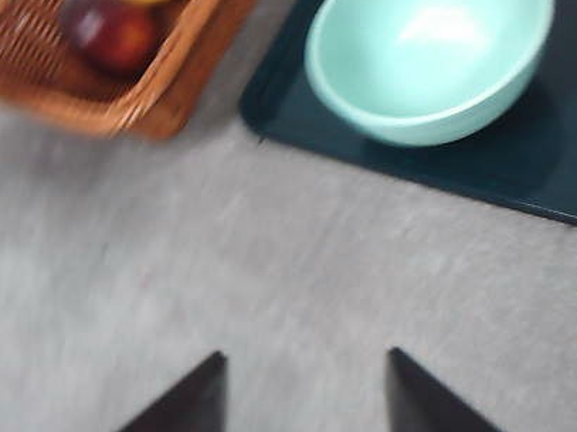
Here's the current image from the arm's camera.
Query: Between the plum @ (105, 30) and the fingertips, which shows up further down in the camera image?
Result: The fingertips are further down in the camera image.
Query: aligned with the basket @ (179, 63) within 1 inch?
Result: No
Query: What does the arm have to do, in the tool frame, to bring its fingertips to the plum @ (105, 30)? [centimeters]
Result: The TCP reaches the plum @ (105, 30) after a tool-frame translation of 13.0 centimeters to the left, 3.5 centimeters up and 33.4 centimeters forward.
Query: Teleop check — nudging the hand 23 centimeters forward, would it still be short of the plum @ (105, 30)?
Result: Yes
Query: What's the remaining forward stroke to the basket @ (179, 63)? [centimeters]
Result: Around 28.7 centimeters to go.
